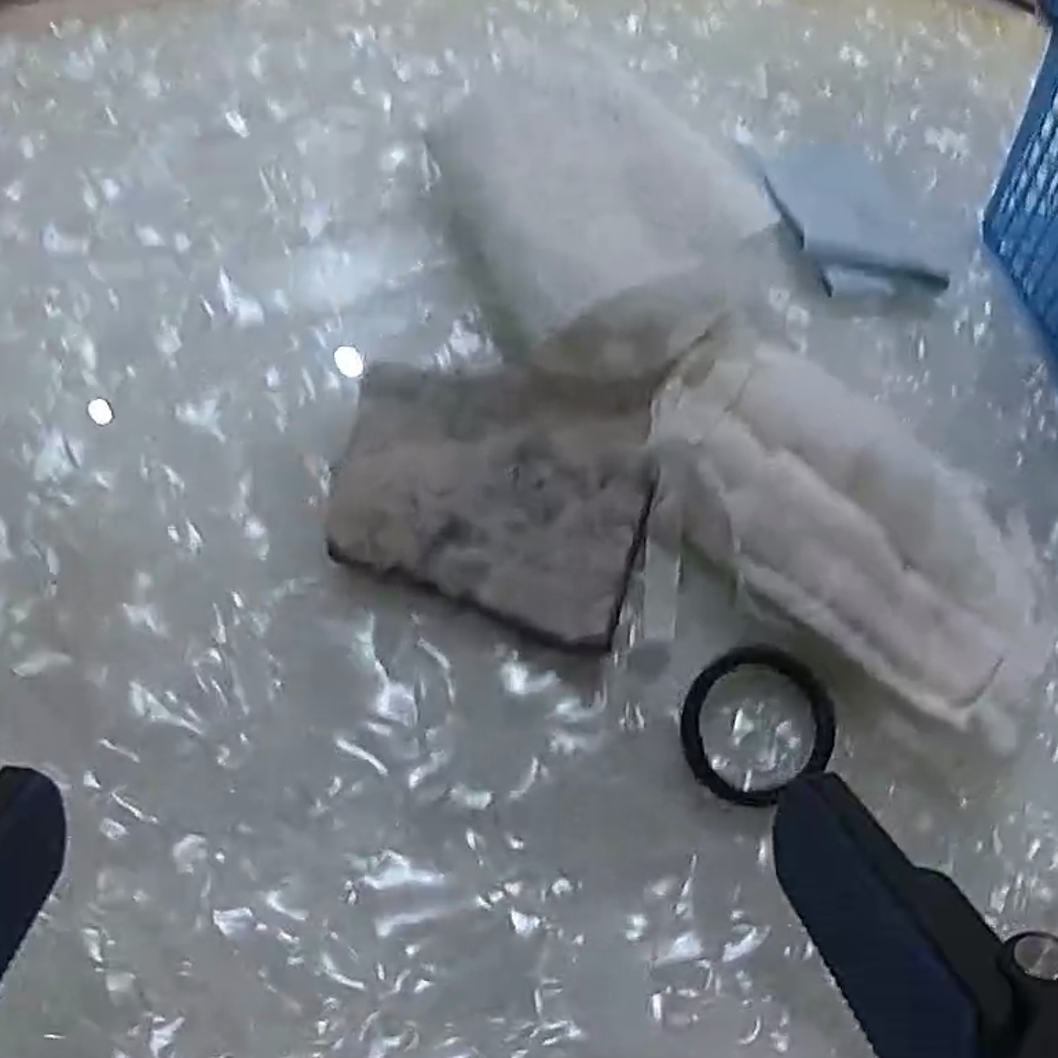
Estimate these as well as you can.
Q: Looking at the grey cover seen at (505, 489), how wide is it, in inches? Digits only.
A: 4
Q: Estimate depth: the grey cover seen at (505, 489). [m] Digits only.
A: 0.25
